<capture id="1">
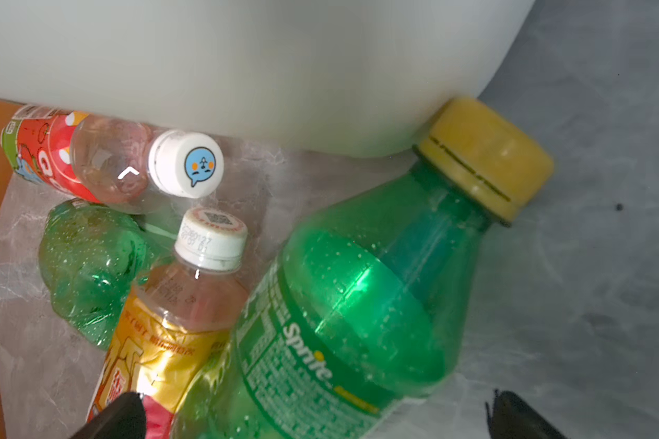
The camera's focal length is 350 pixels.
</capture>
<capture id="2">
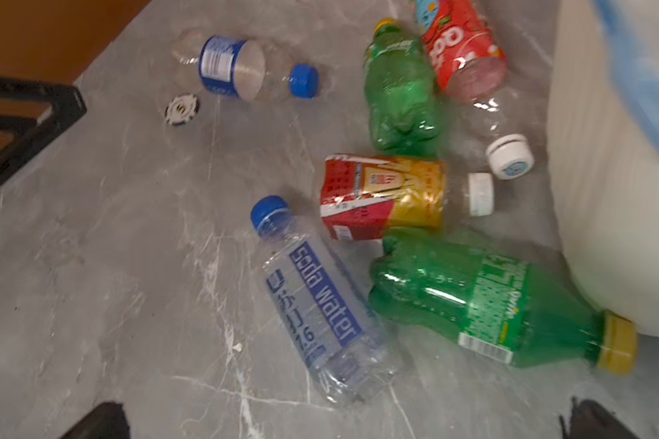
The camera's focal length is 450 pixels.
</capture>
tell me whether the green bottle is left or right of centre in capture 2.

right

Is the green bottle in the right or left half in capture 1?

left

